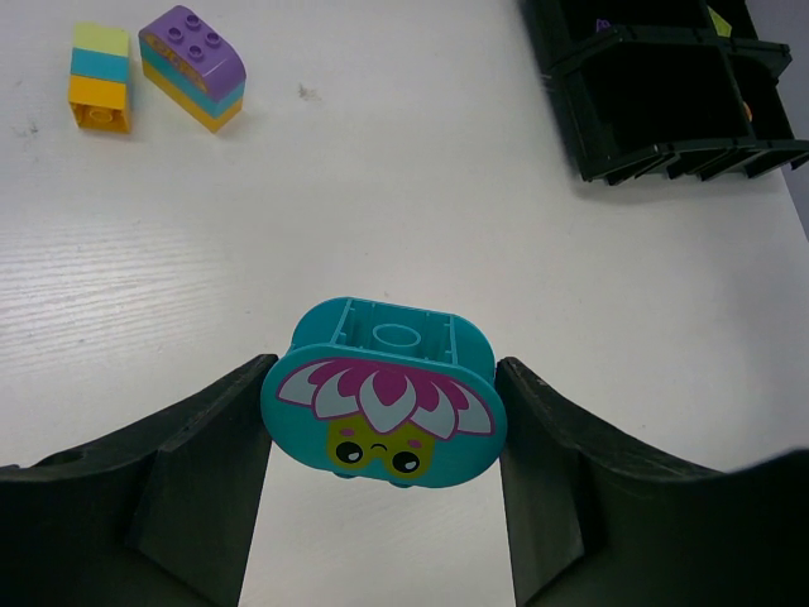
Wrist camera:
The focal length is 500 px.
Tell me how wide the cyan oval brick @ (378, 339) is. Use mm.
56 mm

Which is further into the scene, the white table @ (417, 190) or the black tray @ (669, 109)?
the black tray

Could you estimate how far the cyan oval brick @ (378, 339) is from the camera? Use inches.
5.0 in

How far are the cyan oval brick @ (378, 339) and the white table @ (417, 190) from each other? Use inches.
12.4 in

